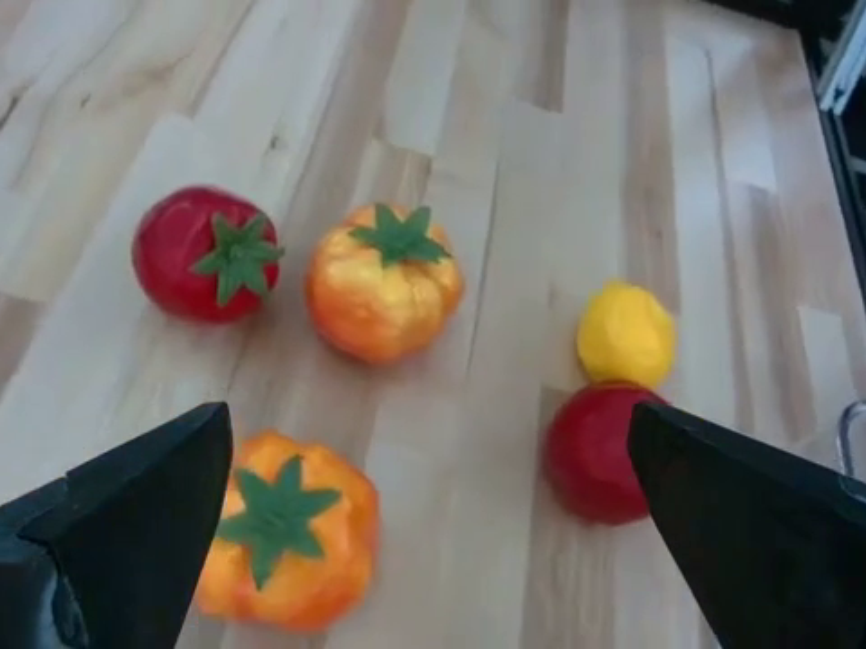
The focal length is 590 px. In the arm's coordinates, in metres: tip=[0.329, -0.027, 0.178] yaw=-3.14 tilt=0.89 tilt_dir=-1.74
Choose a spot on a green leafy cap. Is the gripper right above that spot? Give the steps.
Green leafy cap: at (269, 529)
Spot straight below the gripper: (337, 545)
Gap right in the image ~ -0.025 m
Gap up in the image ~ 0.005 m
Image right, in the arm's axes = (cos(yaw), sin(yaw)) = (cos(-3.14), sin(-3.14)) = (-1.000, -0.002)
Image up, in the arm's axes = (-sin(yaw), cos(yaw)) = (0.002, -1.000)
Move = gap right * image right + gap up * image up = -0.025 * (-1.000, -0.002) + 0.005 * (0.002, -1.000) = (0.025, -0.005) m
Goal = tip + move = (0.329, -0.027) + (0.025, -0.005) = (0.354, -0.032) m
Distance to move = sqrt(0.025**2 + (-0.005)**2) = 0.025 m
Lined up (within 0.02 m)? 0.025 >= 0.02, so no
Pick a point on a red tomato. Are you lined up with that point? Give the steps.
Red tomato: at (204, 251)
Spot straight below the gripper: (337, 545)
Gap right in the image ~ -0.064 m
Gap up in the image ~ 0.120 m
Image right, in the arm's axes = (cos(yaw), sin(yaw)) = (cos(-3.14), sin(-3.14)) = (-1.000, -0.002)
Image up, in the arm's axes = (-sin(yaw), cos(yaw)) = (0.002, -1.000)
Move = gap right * image right + gap up * image up = -0.064 * (-1.000, -0.002) + 0.120 * (0.002, -1.000) = (0.064, -0.120) m
Goal = tip + move = (0.329, -0.027) + (0.064, -0.120) = (0.393, -0.147) m
Distance to move = sqrt(0.064**2 + (-0.120)**2) = 0.136 m
Lined up (within 0.02 m)? 0.136 >= 0.02, so no
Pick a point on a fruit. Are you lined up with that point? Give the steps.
Fruit: at (385, 280)
Spot straight below the gripper: (337, 545)
Gap right in the image ~ 0.016 m
Gap up in the image ~ 0.114 m
Image right, in the arm's axes = (cos(yaw), sin(yaw)) = (cos(-3.14), sin(-3.14)) = (-1.000, -0.002)
Image up, in the arm's axes = (-sin(yaw), cos(yaw)) = (0.002, -1.000)
Move = gap right * image right + gap up * image up = 0.016 * (-1.000, -0.002) + 0.114 * (0.002, -1.000) = (-0.016, -0.114) m
Goal = tip + move = (0.329, -0.027) + (-0.016, -0.114) = (0.313, -0.141) m
Distance to move = sqrt((-0.016)**2 + (-0.114)**2) = 0.115 m
Lined up (within 0.02 m)? 0.115 >= 0.02, so no
